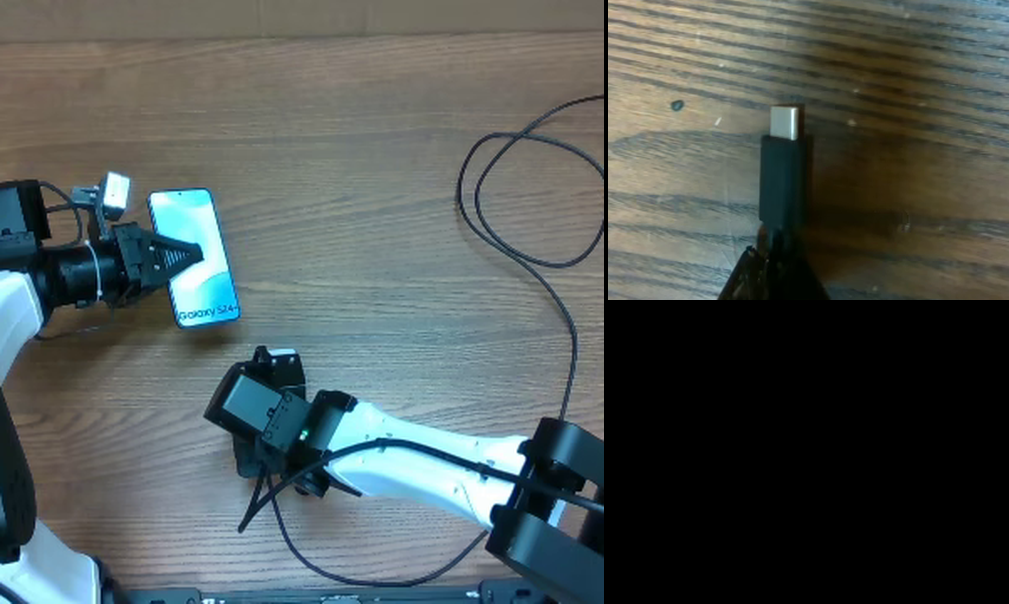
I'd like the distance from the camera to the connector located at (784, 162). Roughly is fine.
8 cm
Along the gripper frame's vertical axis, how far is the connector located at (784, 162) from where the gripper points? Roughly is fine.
up by 3 cm
